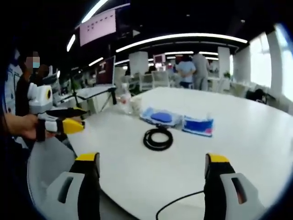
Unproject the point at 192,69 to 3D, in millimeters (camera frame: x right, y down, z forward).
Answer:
(1116, -1158, 2308)

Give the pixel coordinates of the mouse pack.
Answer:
[160,117]

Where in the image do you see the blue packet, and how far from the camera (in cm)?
(198,125), 36.2 cm

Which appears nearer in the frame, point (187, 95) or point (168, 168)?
point (168, 168)

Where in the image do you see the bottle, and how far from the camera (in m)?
(123, 98), 0.534 m

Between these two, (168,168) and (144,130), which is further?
(144,130)

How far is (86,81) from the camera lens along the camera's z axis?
423.7 cm

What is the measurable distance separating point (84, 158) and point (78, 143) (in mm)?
372

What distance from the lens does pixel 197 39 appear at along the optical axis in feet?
11.70

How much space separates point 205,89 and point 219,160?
2966mm

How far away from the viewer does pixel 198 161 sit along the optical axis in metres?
0.23

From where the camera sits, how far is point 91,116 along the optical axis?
0.58 metres

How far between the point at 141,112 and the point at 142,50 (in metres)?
5.91

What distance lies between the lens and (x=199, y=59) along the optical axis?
82.88 inches

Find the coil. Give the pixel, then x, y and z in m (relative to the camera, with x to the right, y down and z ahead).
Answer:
[158,137], at (0.027, 0.098, 0.358)

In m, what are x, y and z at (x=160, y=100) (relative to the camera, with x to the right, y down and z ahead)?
(0.071, -0.093, 0.770)

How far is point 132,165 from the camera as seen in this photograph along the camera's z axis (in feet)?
0.81

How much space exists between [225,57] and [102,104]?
19.869 feet

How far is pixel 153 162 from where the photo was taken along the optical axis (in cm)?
25.5

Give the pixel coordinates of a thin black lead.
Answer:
(178, 203)

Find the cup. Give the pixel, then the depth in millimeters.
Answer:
[136, 104], 516 millimeters

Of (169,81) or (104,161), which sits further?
(169,81)

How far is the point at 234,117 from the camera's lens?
16.44 inches
